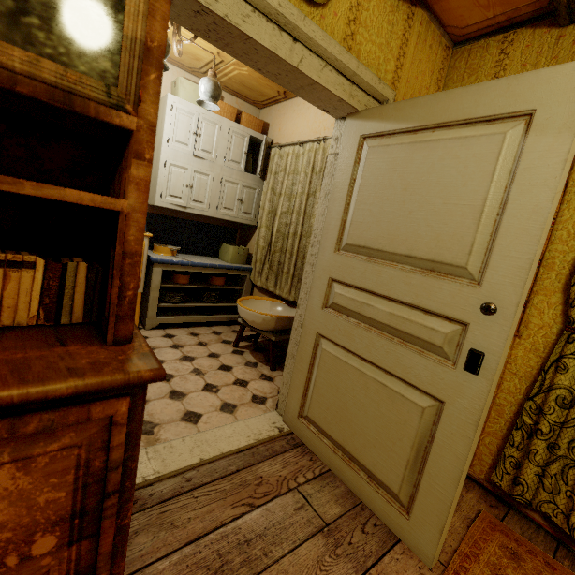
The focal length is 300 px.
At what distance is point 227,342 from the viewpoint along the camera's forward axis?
345cm

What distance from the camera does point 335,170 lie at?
1.85m

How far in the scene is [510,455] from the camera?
1734 millimetres

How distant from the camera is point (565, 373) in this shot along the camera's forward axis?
1554mm

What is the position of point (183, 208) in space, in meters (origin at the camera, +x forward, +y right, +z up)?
(3.39, -1.18, 0.89)

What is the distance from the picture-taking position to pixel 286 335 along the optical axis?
303 cm

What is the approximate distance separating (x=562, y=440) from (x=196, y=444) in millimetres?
2014

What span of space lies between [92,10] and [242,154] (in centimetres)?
318

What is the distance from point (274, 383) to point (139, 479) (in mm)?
1383

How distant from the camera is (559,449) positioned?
1.58 metres

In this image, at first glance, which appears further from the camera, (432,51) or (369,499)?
(432,51)

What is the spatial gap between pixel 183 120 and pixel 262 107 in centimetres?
137

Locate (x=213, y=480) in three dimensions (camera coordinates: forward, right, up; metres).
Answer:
(1.61, -0.39, -1.03)

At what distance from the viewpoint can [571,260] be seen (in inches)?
64.3

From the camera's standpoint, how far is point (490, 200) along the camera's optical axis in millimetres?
1205

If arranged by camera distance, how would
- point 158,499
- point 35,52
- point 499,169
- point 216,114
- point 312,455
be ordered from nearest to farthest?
point 35,52 < point 499,169 < point 158,499 < point 312,455 < point 216,114

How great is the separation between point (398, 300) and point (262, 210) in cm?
267

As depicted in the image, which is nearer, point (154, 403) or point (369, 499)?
point (369, 499)

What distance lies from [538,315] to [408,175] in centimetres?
116

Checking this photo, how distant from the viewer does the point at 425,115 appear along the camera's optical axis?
1.42m

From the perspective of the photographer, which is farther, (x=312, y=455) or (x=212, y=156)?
(x=212, y=156)

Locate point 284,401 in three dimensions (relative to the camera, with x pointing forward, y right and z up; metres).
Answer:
(2.21, -0.02, -0.83)

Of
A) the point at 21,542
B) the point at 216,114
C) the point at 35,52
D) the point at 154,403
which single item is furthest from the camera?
the point at 216,114
